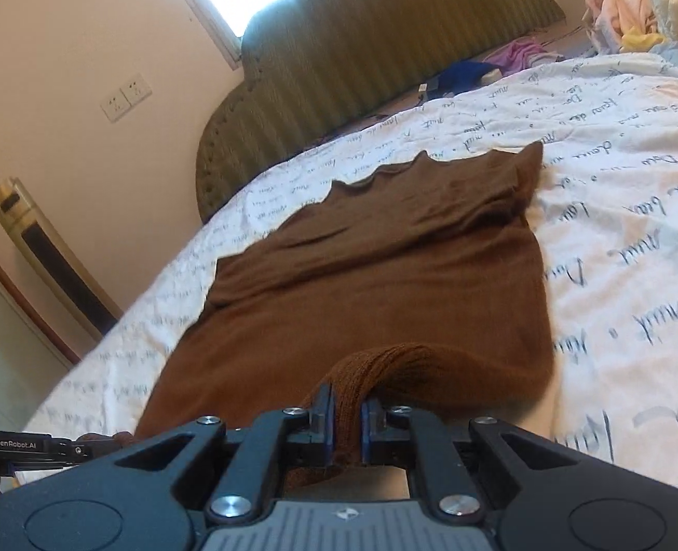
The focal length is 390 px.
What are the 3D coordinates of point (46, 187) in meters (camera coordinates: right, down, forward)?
(-0.991, -0.318, 1.024)

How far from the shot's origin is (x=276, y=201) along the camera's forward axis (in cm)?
73.7

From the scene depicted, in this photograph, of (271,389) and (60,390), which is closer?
(271,389)

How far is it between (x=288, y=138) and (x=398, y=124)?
66.4 centimetres

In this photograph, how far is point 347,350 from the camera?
0.292m

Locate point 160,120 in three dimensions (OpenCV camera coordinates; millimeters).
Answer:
(-600, -530, 1144)

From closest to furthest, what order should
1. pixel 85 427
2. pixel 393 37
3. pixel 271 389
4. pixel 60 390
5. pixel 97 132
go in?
pixel 271 389 → pixel 85 427 → pixel 60 390 → pixel 97 132 → pixel 393 37

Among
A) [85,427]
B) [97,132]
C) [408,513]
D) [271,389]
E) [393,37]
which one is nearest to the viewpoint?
[408,513]

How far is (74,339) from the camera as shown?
1.198 m

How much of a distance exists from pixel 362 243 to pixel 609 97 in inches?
15.75

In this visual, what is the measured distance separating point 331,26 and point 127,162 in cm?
85.7

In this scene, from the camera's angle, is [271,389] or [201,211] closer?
[271,389]

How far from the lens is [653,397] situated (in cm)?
14.1

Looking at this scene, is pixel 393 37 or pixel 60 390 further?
pixel 393 37

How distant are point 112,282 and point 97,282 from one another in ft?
0.296

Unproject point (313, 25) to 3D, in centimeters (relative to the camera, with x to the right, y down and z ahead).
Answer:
(-9.6, -90.2, 118.8)

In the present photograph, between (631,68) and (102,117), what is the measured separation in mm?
1416

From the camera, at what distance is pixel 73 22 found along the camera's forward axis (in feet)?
2.985

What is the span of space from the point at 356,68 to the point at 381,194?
1006 mm

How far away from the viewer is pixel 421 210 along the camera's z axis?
1.340 feet

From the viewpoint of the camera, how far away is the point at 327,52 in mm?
1236

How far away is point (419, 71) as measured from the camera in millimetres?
1382

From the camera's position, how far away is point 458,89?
1033 millimetres
